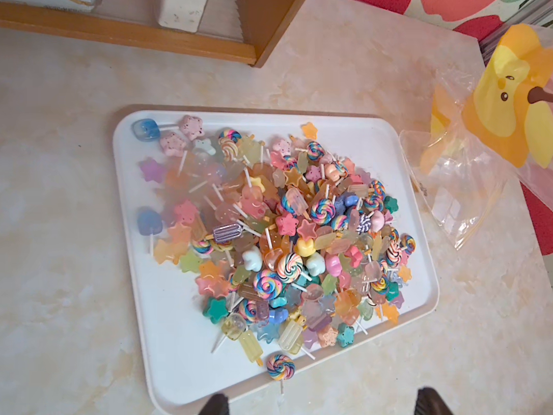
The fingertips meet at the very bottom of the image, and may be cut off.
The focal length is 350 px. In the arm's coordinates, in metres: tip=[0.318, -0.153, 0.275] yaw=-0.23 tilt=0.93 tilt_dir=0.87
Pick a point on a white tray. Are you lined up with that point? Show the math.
White tray: pixel (190, 373)
Going straight down, the gripper lands at: (162, 359)
Error right in the image ≈ 0.025 m
Error up in the image ≈ -0.012 m
Image right, in the arm's axes = (cos(yaw), sin(yaw)) = (cos(-0.23), sin(-0.23)) = (0.974, -0.228)
Image up, in the arm's axes = (-sin(yaw), cos(yaw)) = (0.228, 0.974)
Move = error right × image right + error up × image up = 0.025 × (0.974, -0.228) + (-0.012) × (0.228, 0.974) = (0.022, -0.017) m
New position = tip + move = (0.318, -0.153) + (0.022, -0.017) = (0.340, -0.170) m
Length of the move = √(0.022² + (-0.017)²) = 0.028 m
Lined up (within 0.02 m)? 0.028 ≥ 0.02, so no
